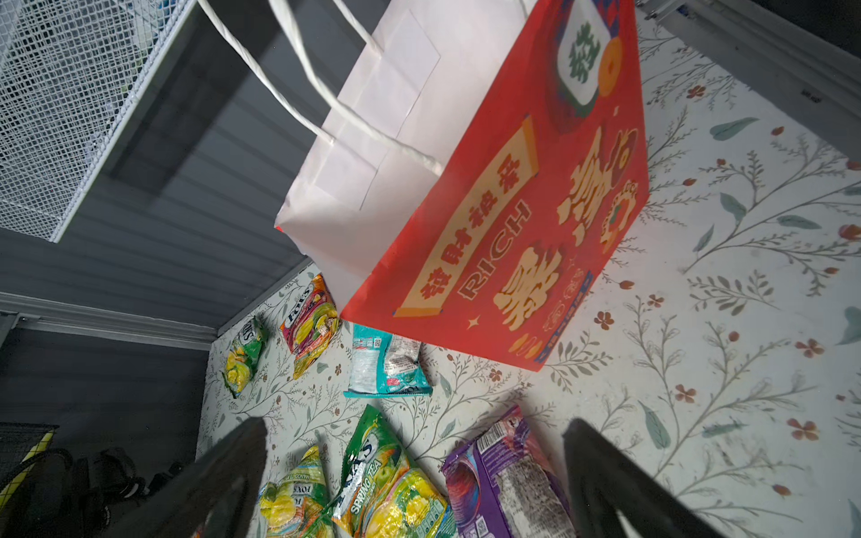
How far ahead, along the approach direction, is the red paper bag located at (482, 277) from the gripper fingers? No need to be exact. About 91 mm
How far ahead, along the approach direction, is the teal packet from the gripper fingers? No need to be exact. About 235 mm
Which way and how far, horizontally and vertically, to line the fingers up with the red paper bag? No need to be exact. 37 mm right / 4 mm up
